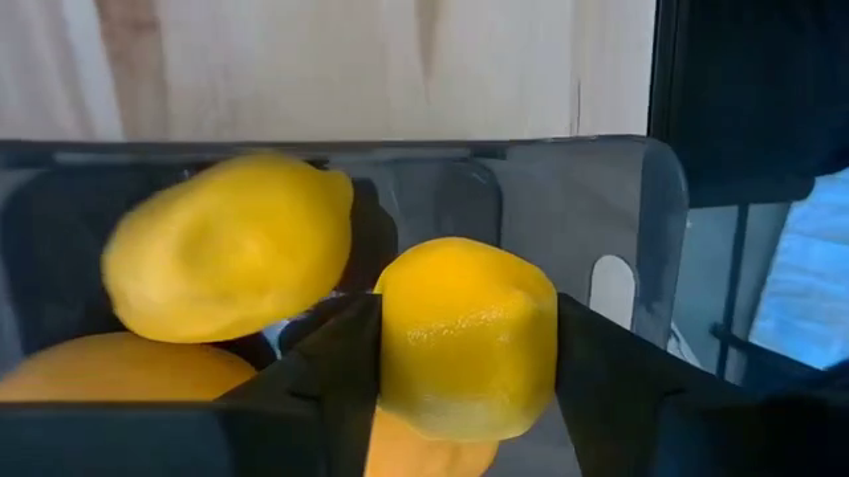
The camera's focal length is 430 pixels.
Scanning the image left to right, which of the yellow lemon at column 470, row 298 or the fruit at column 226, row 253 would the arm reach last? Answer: The yellow lemon.
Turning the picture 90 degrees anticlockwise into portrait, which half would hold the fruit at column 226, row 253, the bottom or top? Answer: Bottom.
